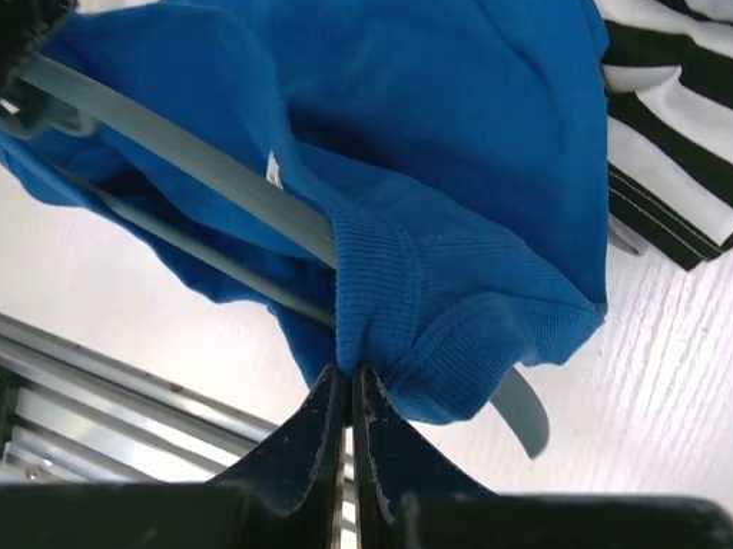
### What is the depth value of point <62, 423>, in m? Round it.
0.39 m

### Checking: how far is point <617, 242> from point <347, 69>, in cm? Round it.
16 cm

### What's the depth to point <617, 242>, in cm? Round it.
28 cm

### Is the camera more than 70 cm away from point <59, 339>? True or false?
false

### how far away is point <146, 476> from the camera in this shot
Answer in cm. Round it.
37 cm

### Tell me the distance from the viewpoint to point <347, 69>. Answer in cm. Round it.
26 cm

